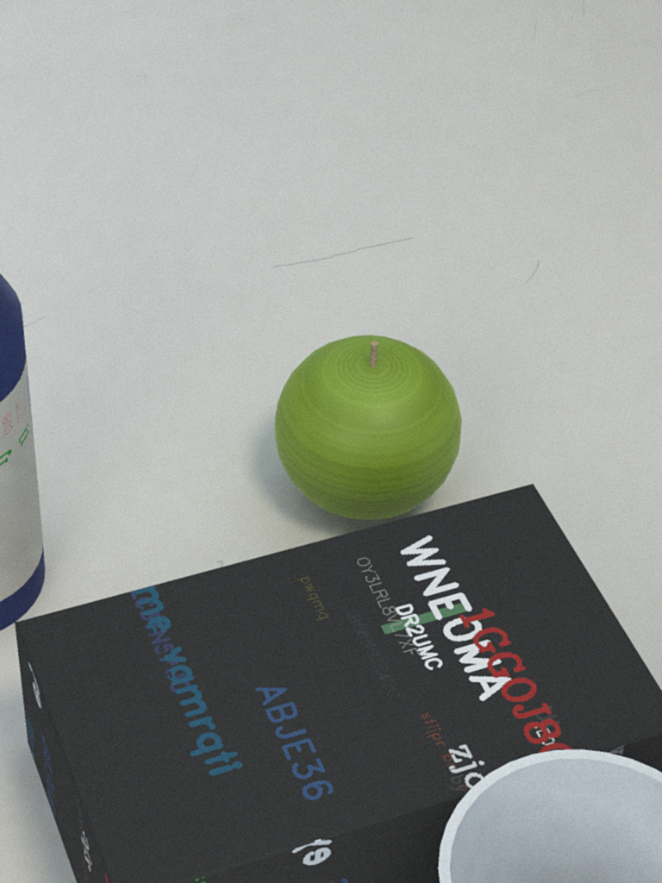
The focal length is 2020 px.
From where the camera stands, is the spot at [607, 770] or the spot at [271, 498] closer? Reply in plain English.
Between the spot at [607, 770] and the spot at [271, 498], the one that comes first in depth is the spot at [607, 770].

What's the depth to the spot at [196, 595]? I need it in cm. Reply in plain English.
From the lens, the spot at [196, 595] is about 61.5 cm away.

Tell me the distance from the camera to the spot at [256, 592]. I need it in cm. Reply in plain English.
From the viewpoint of this photo, the spot at [256, 592] is 61.6 cm away.

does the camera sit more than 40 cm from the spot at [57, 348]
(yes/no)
yes

